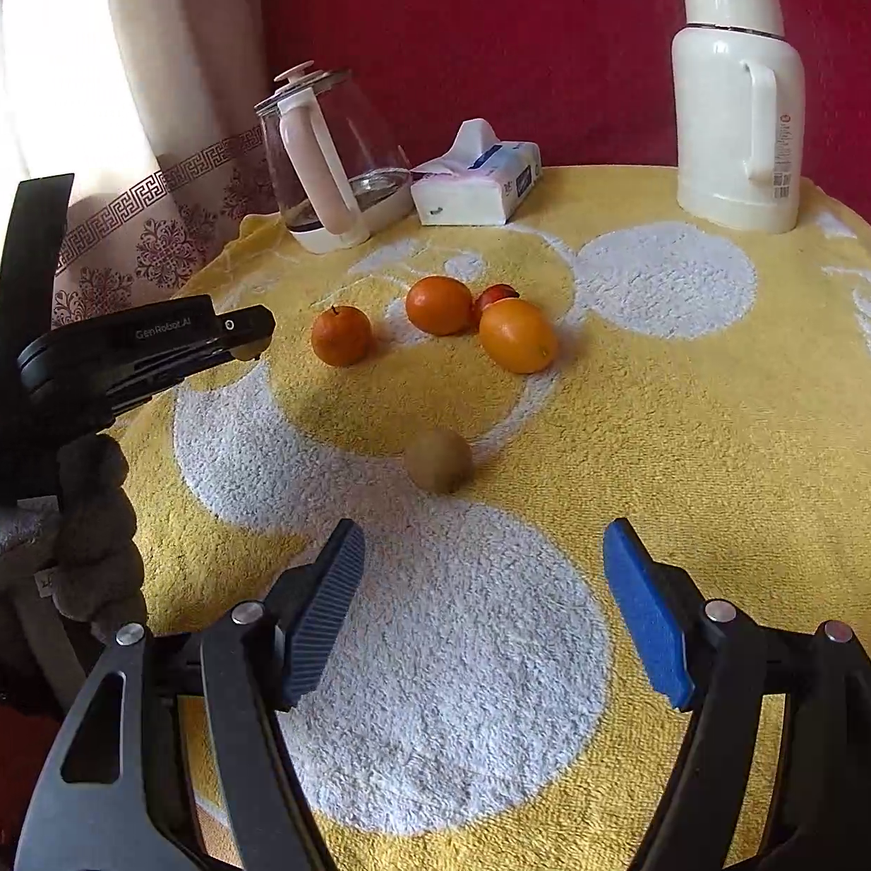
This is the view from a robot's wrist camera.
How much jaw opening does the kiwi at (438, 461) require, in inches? 1.2 in
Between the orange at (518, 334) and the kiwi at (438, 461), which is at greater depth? The orange
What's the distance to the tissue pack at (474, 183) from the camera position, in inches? 13.6 in
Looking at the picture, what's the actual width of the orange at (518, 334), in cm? 4.6 cm
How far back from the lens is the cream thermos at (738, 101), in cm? 22.2 cm
